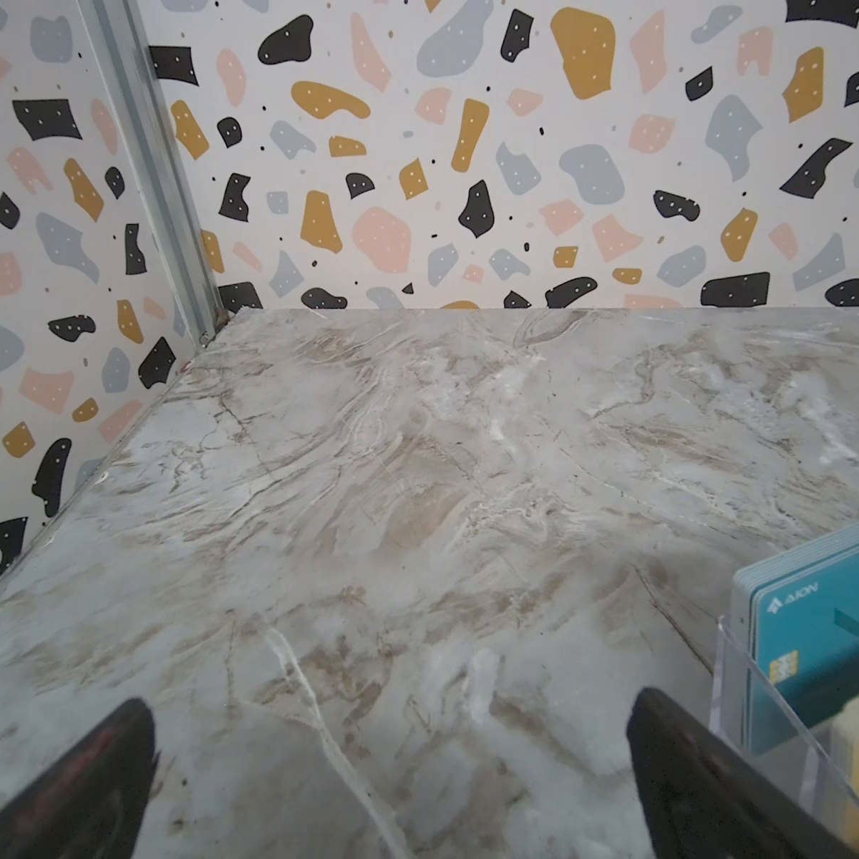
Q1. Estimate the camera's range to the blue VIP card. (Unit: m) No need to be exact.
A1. 0.14m

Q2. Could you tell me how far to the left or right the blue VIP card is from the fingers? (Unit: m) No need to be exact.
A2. Right 0.14m

